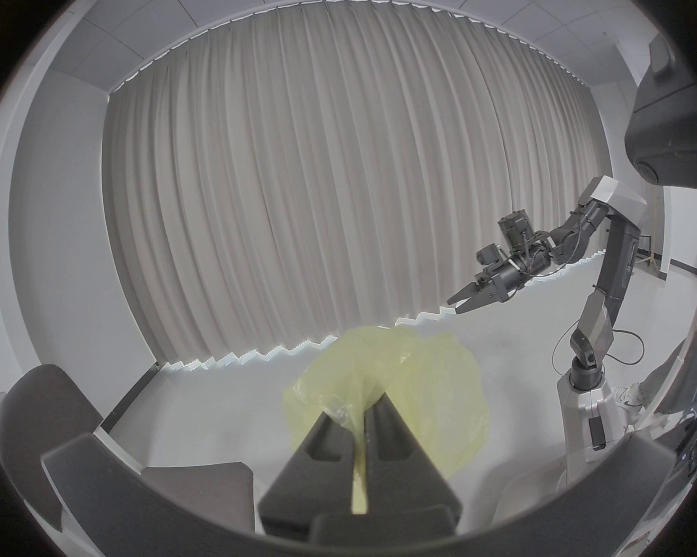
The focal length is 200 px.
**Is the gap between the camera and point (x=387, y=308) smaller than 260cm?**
Yep.

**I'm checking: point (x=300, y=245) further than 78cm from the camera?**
Yep.

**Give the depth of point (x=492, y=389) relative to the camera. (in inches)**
29.3in.

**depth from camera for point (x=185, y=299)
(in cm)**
129.6cm.

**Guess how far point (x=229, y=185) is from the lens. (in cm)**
116.6cm.

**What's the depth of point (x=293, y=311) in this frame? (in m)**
1.447m.

